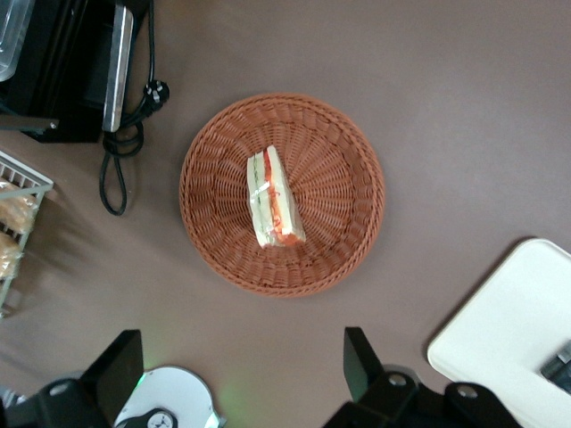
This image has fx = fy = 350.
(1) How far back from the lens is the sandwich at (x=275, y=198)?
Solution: approx. 45.6 cm
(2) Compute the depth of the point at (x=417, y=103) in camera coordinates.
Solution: approx. 49.9 cm
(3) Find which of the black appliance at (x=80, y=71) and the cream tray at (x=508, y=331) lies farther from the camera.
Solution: the cream tray
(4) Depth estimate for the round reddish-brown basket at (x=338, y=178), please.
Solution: approx. 52.0 cm
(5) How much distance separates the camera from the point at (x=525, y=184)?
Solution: approx. 50.2 cm
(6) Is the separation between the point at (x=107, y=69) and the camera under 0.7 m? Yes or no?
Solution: yes
